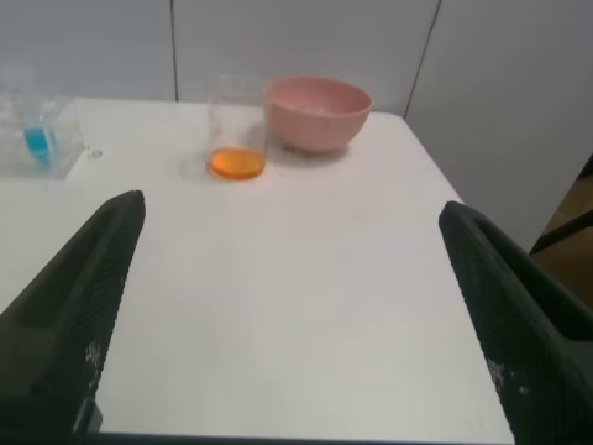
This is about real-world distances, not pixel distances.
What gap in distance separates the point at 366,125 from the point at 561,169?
0.458 metres

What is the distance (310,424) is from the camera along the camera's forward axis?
262 mm

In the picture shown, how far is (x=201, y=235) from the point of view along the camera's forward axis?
1.317 feet

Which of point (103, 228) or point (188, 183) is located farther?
point (188, 183)

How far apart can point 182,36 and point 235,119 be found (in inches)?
10.27

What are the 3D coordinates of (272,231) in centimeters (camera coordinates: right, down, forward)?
(-2.6, 1.0, 41.7)

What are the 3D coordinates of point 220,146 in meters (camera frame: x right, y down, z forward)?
(-0.089, -0.088, 0.459)

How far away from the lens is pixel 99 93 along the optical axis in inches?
25.04

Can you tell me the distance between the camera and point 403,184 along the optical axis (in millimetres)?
522

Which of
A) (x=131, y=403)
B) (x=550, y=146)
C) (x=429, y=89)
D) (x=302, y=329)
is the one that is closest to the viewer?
(x=131, y=403)

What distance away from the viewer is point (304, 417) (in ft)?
0.873

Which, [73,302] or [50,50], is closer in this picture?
[73,302]

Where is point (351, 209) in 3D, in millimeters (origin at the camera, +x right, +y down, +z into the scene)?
(61, -15, 466)

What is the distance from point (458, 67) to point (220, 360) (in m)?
0.626

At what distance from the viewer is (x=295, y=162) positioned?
0.537 meters

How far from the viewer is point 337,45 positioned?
64.3 centimetres

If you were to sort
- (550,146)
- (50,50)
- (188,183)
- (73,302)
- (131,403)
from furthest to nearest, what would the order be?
(550,146), (50,50), (188,183), (131,403), (73,302)

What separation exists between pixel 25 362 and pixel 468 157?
842 mm

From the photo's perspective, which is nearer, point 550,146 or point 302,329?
point 302,329

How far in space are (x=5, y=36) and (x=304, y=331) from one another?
632mm

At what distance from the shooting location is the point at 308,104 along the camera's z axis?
1.992ft

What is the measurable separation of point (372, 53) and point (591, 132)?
0.462m

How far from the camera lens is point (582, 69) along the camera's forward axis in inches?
28.43
